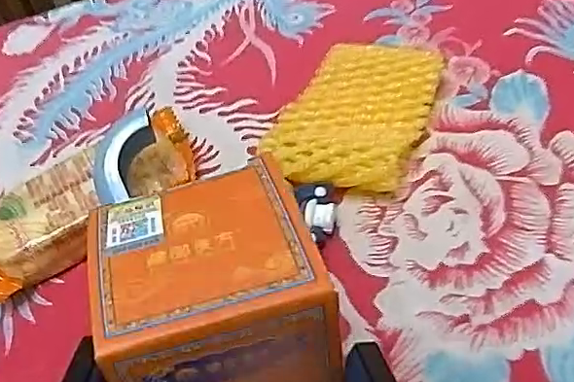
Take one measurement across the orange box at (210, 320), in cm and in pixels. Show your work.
True size ≈ 4.2 cm
Edge pixels: (96, 357), (329, 282)
Apparent size = √((329 - 96)² + (357 - 282)²) = 245 px
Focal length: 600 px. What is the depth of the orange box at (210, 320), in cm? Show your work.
Distance = focal length × true size / apparent size = 600 × 4.2 / 245 = 10.3 cm
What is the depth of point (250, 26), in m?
0.323
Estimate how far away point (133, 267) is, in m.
0.114
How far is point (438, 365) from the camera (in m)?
0.174
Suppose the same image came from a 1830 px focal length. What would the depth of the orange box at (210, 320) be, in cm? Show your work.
Distance = focal length × true size / apparent size = 1830 × 4.2 / 245 = 31.4 cm
